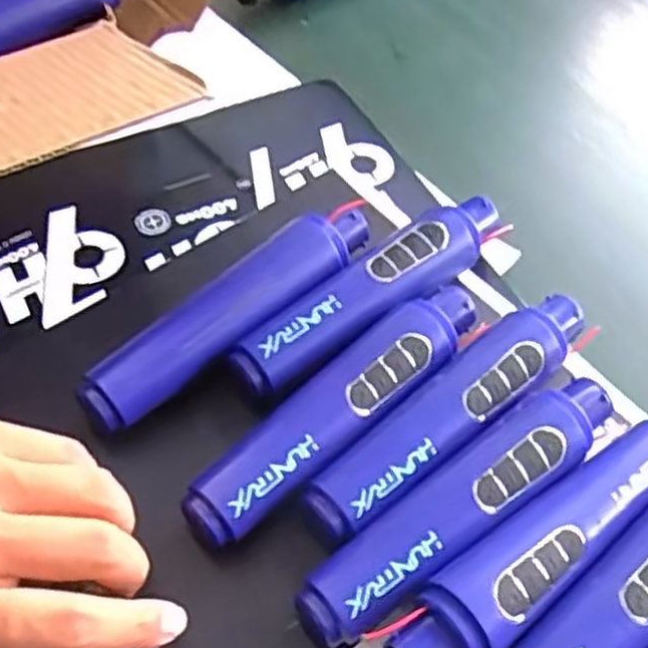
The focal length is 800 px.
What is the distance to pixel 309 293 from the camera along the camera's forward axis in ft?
1.32

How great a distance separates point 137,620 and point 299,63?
44.2cm

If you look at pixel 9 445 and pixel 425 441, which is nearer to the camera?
pixel 9 445

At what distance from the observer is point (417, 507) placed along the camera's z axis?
0.34 meters

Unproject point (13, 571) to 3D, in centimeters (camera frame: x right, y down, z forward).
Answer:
(-10.1, 8.1, 26.2)

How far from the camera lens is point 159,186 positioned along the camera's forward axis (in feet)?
1.63

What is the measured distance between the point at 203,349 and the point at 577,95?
379 mm

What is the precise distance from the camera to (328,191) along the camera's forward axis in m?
0.50

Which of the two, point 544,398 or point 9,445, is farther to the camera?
point 544,398

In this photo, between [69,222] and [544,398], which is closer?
[544,398]

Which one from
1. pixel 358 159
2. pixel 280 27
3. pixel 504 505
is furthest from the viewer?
pixel 280 27

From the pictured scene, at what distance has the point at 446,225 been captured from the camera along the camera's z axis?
1.419 feet

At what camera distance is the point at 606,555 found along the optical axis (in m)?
0.33

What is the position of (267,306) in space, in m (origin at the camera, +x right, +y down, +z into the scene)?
(-0.028, -0.008, 0.400)

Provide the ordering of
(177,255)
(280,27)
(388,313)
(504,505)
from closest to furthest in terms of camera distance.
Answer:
(504,505)
(388,313)
(177,255)
(280,27)

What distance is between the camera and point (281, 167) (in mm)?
503

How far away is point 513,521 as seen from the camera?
1.101 ft

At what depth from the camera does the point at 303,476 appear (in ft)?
1.14

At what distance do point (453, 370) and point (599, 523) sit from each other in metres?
0.10

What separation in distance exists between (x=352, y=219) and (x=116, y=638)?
25.0 centimetres

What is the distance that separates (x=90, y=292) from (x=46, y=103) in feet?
0.32

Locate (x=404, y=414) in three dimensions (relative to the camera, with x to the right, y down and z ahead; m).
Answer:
(0.038, 0.042, 0.366)

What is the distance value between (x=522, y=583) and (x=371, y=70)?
417mm
